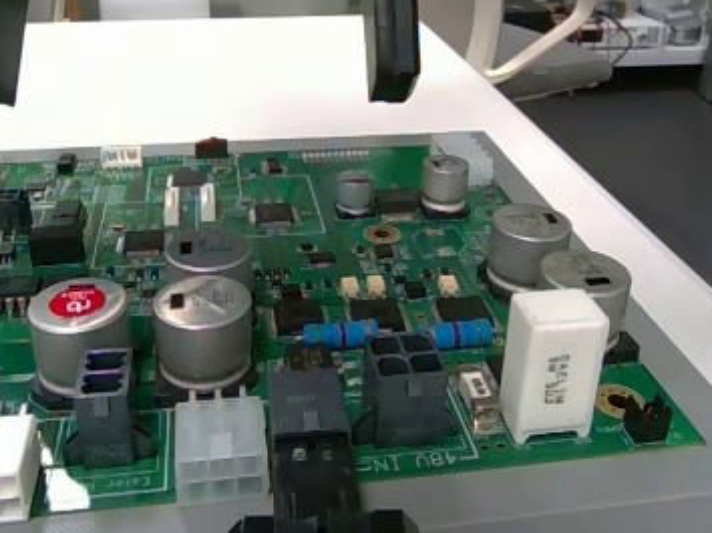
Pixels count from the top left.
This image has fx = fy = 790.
> Is the white connector small enough across to fit a 0.03 meters opening? Reply YES or NO.
YES
> The black four-pin socket at [409, 389] to the white connector at [216, 459], how far? Round it.
Approx. 0.03 meters
